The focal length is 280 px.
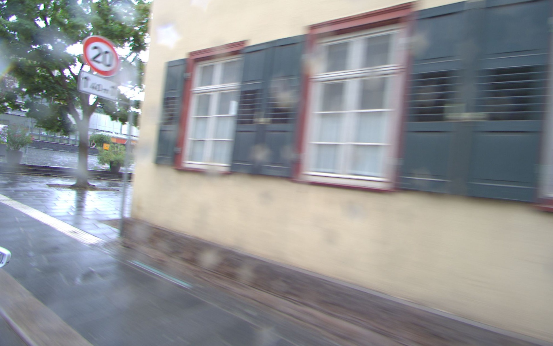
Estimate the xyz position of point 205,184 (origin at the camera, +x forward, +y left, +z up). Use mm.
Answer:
(3756, 960, -53)

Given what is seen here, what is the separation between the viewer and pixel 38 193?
8.50 meters

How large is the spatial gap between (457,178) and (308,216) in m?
1.35

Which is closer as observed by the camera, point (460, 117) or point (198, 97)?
point (460, 117)

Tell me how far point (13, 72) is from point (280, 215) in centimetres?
1224

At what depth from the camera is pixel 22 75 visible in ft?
33.7

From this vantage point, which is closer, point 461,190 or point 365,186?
point 461,190

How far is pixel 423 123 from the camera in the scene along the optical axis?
2362mm

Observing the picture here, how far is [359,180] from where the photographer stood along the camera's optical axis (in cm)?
279

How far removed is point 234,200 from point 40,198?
7.24 meters

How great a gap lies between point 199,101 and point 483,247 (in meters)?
3.79

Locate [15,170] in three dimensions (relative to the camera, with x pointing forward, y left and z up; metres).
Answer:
(12.67, 11.67, 0.44)

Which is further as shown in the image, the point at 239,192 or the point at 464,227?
the point at 239,192

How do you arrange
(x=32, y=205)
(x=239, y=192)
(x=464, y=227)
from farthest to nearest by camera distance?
(x=32, y=205), (x=239, y=192), (x=464, y=227)

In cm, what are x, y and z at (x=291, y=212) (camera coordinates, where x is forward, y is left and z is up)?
(302, -15, -33)

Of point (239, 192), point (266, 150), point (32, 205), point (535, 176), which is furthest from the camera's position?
point (32, 205)

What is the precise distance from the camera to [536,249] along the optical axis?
6.55ft

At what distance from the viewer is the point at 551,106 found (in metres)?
1.94

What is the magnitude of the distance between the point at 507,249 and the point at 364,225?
1037mm

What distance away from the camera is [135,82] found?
15.7 ft

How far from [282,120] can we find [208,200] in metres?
1.42

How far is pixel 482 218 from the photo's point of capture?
2.18 meters

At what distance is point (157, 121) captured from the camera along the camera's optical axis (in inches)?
172
